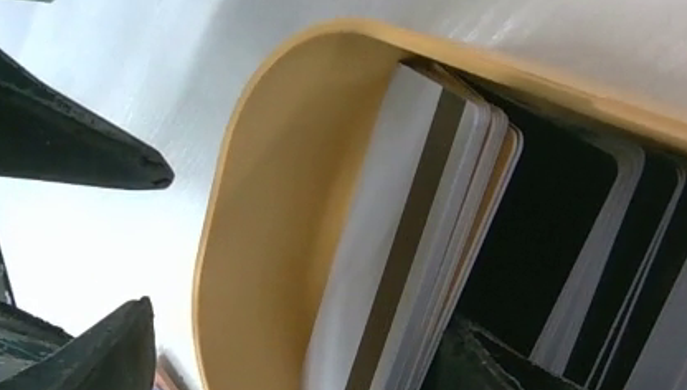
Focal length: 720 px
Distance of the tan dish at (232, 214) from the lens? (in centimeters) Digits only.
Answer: 17
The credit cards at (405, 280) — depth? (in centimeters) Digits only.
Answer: 13
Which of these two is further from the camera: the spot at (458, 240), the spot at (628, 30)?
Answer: spot at (628, 30)
